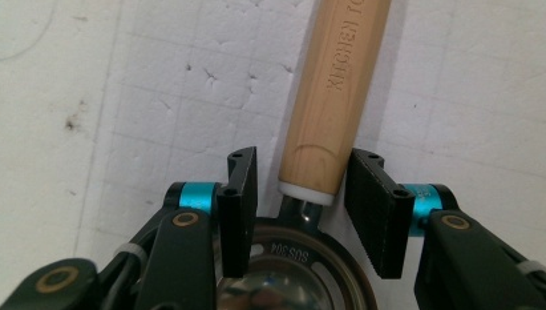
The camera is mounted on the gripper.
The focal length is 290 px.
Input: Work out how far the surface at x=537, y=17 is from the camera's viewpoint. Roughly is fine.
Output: 11 centimetres
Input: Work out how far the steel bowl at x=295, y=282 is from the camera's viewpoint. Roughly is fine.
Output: 9 centimetres
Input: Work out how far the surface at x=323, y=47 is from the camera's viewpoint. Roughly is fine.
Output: 9 centimetres
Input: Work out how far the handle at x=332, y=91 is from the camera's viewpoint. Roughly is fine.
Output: 9 centimetres
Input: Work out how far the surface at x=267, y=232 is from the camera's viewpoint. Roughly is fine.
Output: 9 centimetres
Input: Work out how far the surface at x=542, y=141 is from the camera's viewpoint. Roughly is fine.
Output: 11 centimetres
